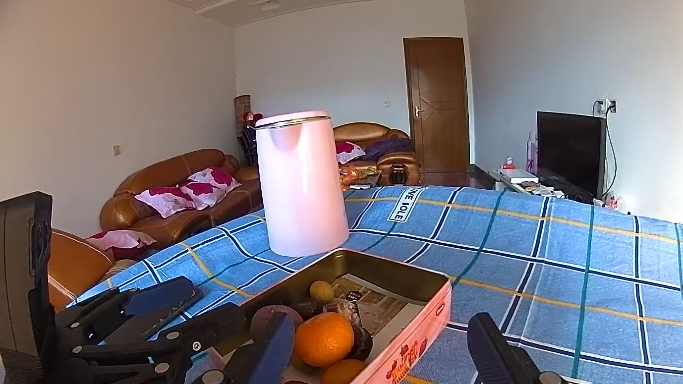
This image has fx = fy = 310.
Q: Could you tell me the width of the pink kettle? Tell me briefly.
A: Around 12.3cm, I'd say.
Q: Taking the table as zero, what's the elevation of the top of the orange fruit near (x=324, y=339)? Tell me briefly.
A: Its top is 5.6cm up.
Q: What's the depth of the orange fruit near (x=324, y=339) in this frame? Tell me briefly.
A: It's about 21.1cm away.
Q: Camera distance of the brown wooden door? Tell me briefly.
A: The brown wooden door sits about 392.3cm away.
